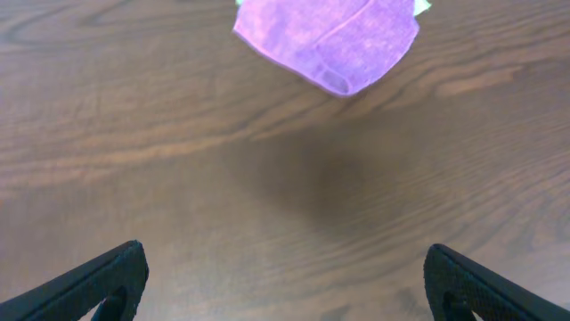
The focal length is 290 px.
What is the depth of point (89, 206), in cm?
29.2
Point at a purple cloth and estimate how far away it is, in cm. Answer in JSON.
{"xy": [339, 40], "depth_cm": 36.1}
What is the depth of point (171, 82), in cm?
35.3
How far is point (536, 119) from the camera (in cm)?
31.8
